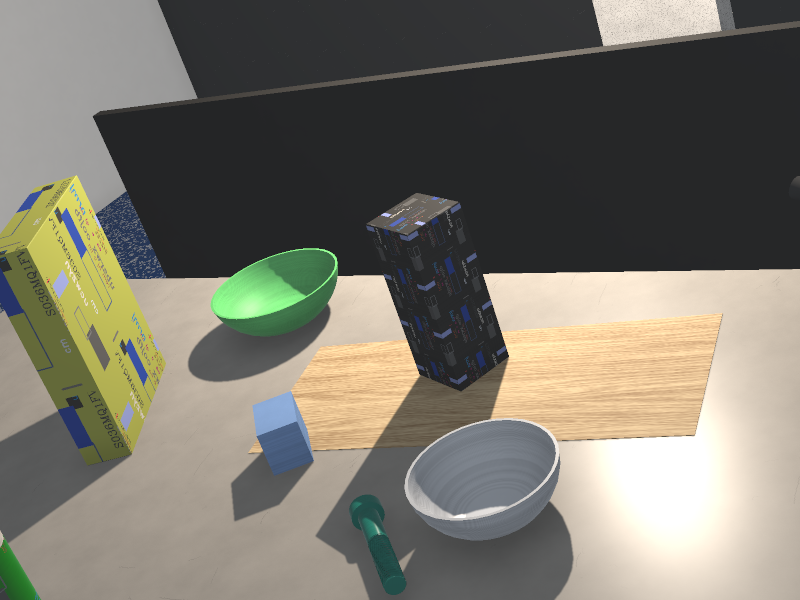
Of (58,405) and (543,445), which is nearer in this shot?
(543,445)

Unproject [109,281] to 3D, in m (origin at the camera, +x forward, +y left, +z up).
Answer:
(1.438, 0.345, 0.022)

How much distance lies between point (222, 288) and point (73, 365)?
0.291m

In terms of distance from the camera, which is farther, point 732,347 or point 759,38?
point 759,38

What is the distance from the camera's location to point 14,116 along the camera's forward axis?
3983 millimetres

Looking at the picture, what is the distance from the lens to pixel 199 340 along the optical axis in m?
1.577

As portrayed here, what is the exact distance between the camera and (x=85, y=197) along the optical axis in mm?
1434

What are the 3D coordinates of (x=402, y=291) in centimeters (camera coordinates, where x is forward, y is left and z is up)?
(125.4, -0.3, 0.9)

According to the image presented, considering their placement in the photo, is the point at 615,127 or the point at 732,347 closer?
the point at 732,347

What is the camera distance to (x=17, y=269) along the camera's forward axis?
126.4 centimetres

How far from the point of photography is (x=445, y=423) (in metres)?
1.227

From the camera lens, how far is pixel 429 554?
3.470 feet

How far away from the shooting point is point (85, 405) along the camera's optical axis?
1.342 m

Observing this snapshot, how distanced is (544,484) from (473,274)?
30.2 cm

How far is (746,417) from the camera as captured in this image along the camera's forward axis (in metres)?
1.086

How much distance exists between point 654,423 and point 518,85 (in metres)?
0.638

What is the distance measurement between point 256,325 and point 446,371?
0.299 m
